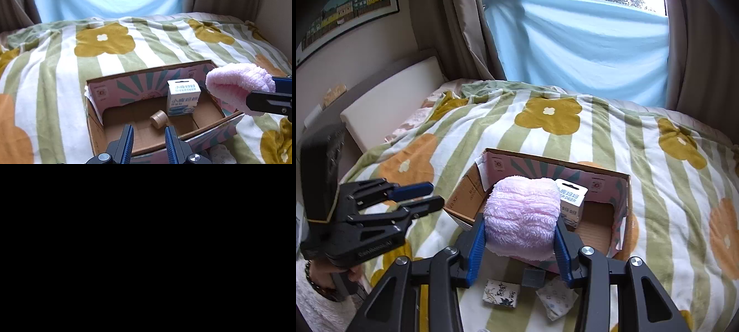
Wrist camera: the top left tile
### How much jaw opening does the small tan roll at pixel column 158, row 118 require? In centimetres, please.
4.1 centimetres

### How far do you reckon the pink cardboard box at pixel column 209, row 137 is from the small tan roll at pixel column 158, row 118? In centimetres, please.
11.7 centimetres

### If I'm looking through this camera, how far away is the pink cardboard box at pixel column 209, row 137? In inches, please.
10.6 inches

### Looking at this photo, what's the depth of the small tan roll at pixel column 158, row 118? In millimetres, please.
319 millimetres

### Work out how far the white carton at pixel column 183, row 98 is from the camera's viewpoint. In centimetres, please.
30.9 centimetres

